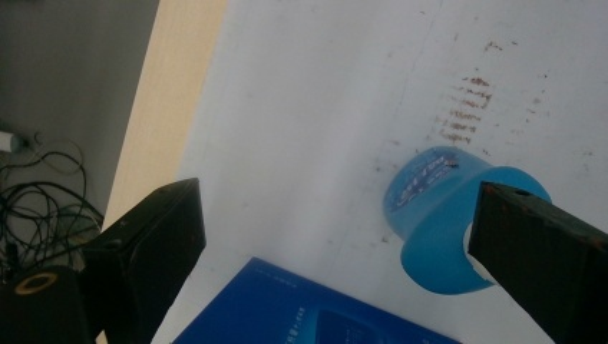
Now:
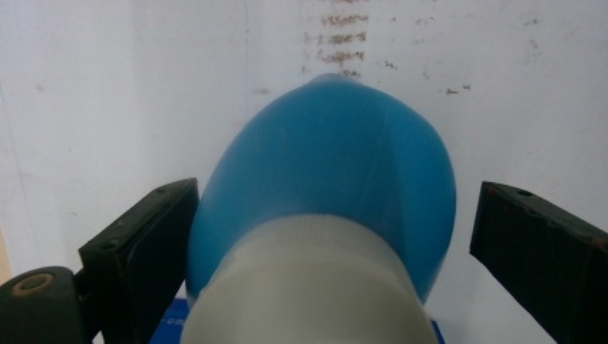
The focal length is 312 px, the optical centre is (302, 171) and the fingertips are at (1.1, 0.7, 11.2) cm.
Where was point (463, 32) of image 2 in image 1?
[541, 146]
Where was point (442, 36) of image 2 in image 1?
[526, 145]
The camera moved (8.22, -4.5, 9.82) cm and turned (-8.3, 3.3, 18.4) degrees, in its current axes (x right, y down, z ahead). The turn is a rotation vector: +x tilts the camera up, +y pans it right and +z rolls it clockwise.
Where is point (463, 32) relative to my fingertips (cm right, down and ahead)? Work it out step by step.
In image 1: (541, 146)
Lens distortion: small
With the camera's turn undone = (541, 146) rotated by (8.3, -3.3, -18.4) degrees = (496, 30)
Shift in x = 496 - 463 = 33 px
Pixels from centre = 496 - 302 = 194 px
Depth = (focal length · move right - pixels from centre · move ahead) / shift = (312 · 8.22 - 194 · 9.82) / 33 = (2564.64 - 1905.08) / 33 = 659.56 / 33 = 20.0 cm
Right of the camera ≈ 10.5 cm
Down from the camera ≈ -9.0 cm
From the fingertips = (right, down, depth) - fingertips = (10.5, -9.0, 20.0) - (1.1, 0.7, 11.2) = (9.4, -9.7, 8.8) cm
Between the fingers? no
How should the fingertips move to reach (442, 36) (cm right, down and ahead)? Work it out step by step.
In image 1: (526, 145)
Lens distortion: small
With the camera's turn undone = (526, 145) rotated by (8.3, -3.3, -18.4) degrees = (481, 34)
Shift in x = 481 - 442 = 39 px
Pixels from centre = 481 - 302 = 179 px
Depth = (focal length · move right - pixels from centre · move ahead) / shift = (312 · 8.22 - 179 · 9.82) / 39 = (2564.64 - 1757.78) / 39 = 806.86 / 39 = 20.7 cm
Right of the camera ≈ 9.4 cm
Down from the camera ≈ -9.1 cm
From the fingertips = (right, down, depth) - fingertips = (9.4, -9.1, 20.7) - (1.1, 0.7, 11.2) = (8.3, -9.8, 9.5) cm
Between the fingers? no
